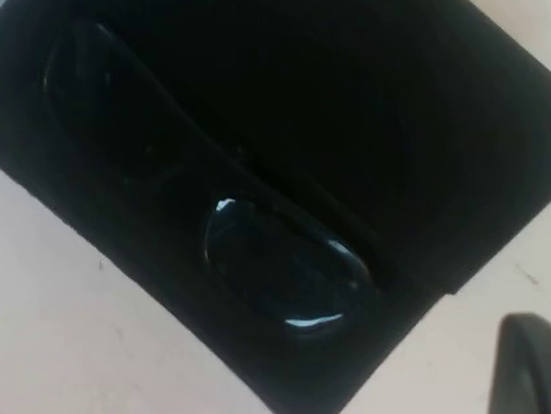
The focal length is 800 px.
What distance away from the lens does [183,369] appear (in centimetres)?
28.7

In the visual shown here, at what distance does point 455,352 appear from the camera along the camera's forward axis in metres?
0.287

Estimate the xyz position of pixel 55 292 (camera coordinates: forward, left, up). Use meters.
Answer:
(0.289, 0.080, -0.031)

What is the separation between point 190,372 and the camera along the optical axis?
0.287 meters

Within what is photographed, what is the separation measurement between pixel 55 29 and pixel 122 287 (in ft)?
0.302

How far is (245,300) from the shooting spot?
260mm

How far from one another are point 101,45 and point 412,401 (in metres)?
0.164

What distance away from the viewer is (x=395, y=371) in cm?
28.8

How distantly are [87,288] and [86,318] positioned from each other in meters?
0.011

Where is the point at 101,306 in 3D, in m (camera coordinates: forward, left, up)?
(0.288, 0.063, -0.036)

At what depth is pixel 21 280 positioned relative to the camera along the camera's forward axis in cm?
29.0

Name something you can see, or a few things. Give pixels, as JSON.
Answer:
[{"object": "case", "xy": [403, 97]}, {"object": "glasses", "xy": [220, 217]}]

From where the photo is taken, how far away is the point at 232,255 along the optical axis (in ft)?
0.854

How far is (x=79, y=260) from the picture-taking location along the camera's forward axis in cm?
29.0

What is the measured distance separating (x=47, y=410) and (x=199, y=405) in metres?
0.055
